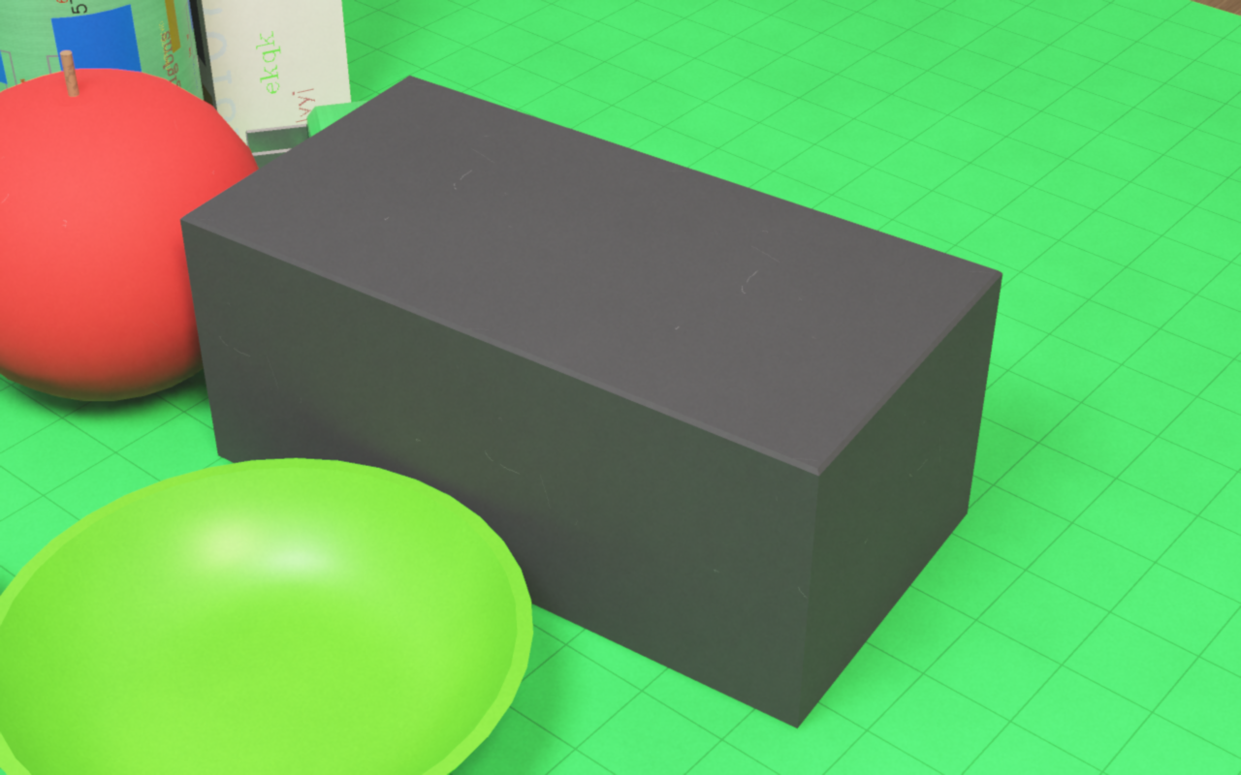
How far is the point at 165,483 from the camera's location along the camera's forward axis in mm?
392

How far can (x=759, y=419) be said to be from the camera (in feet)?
1.116

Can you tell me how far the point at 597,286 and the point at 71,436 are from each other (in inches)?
5.66

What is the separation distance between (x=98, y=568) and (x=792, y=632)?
0.140 metres

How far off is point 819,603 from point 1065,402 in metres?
0.127

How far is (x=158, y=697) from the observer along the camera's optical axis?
36.9 centimetres

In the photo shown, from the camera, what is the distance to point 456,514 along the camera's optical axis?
1.260ft

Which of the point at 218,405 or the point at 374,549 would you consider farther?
the point at 218,405

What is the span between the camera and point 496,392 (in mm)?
366

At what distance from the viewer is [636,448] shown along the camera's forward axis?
35.2 cm

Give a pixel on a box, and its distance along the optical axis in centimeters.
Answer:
(607, 375), 35.1 centimeters

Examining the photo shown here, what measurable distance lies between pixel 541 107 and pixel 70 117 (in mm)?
184

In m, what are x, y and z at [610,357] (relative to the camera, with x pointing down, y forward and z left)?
(-0.006, 0.355, 0.002)

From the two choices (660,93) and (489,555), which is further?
(660,93)

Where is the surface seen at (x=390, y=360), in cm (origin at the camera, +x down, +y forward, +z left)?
(-0.5, 38.0, 4.6)

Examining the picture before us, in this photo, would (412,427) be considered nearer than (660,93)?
Yes

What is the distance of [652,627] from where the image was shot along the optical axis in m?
0.376

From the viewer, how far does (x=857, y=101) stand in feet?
1.877
